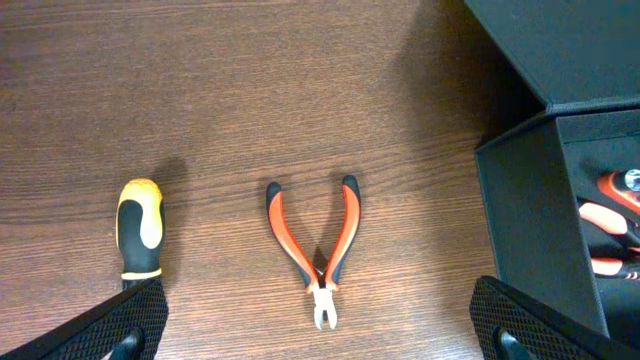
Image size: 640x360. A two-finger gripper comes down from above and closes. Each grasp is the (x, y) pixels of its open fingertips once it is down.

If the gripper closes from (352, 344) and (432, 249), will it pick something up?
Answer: No

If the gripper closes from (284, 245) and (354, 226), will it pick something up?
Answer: No

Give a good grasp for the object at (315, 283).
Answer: [[262, 248], [375, 223]]

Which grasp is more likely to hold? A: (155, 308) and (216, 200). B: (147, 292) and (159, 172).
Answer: B

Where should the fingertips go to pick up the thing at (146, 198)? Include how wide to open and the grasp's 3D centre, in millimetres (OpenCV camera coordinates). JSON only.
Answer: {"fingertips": [[118, 287], [180, 181]], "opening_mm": 84, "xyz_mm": [-122, 38, 232]}

